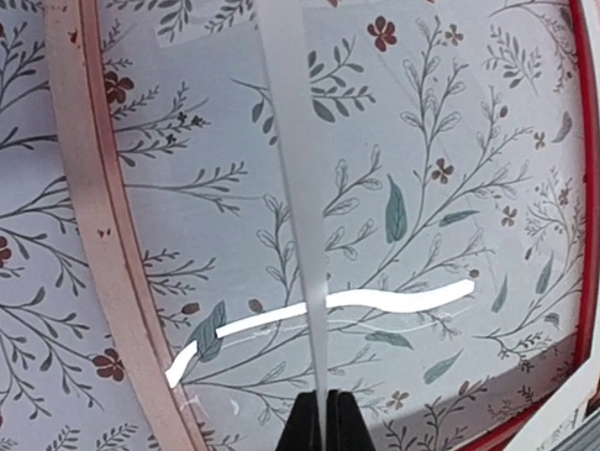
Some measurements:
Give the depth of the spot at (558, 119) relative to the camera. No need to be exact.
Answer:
Approx. 0.24 m
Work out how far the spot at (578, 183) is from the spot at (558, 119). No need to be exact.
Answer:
Approx. 0.05 m
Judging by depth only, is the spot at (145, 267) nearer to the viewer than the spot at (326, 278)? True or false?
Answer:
True
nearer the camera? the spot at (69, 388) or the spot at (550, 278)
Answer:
The spot at (69, 388)
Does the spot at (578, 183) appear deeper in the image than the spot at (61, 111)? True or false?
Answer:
True
